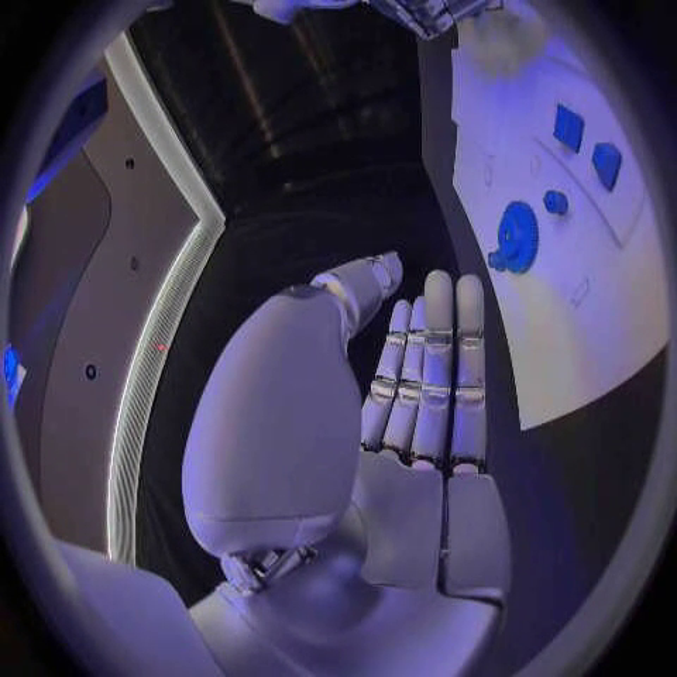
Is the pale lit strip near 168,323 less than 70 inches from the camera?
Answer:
Yep.
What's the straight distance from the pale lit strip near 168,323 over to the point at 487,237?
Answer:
The distance from the pale lit strip near 168,323 to the point at 487,237 is 64.8 inches.
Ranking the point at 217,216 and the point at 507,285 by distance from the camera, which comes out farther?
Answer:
Between the point at 217,216 and the point at 507,285, the one lying at greater depth is the point at 217,216.
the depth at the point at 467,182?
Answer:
The point at 467,182 lies at roughly 10.1 inches from the camera.
